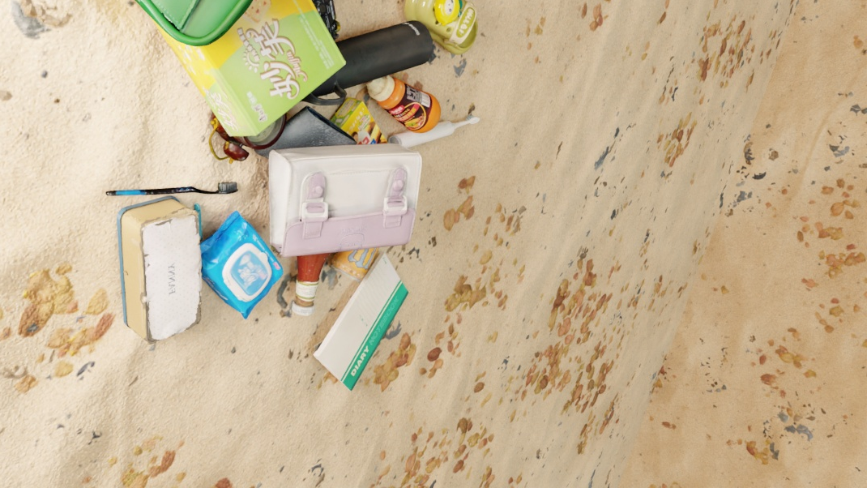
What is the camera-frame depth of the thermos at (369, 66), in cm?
103.5
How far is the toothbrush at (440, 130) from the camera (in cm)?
125.2
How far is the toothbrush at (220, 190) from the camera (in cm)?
92.4
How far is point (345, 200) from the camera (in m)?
0.964
